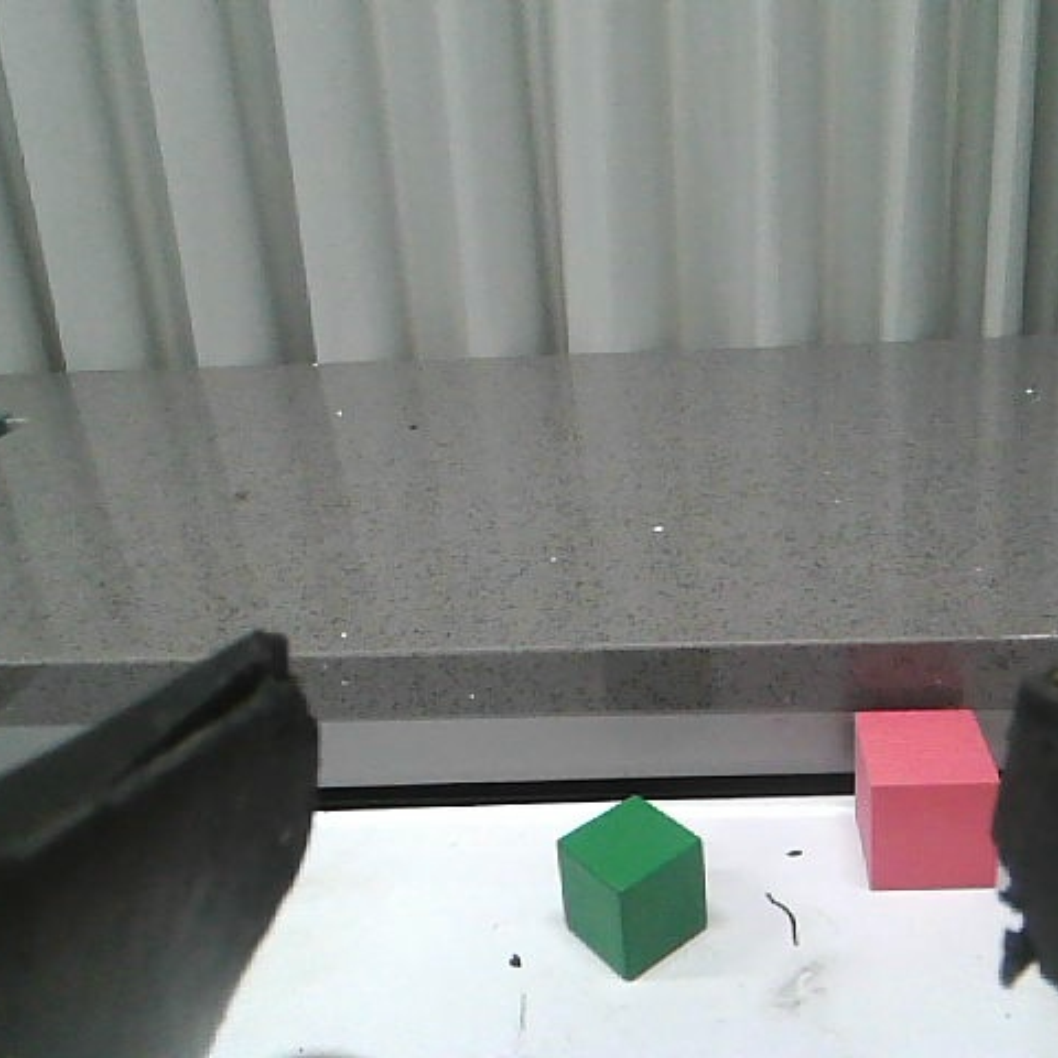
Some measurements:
[request] If this photo were flipped horizontally, left to right, would the pink cube at x=929, y=776 be on the left or right side of the green cube at x=629, y=865?
1. left 2. right
[reply] 1.
[request] Which is nearer the right edge of the frame, the pink cube at x=929, y=776 or the green cube at x=629, y=865?
1. the pink cube 2. the green cube
[reply] 1.
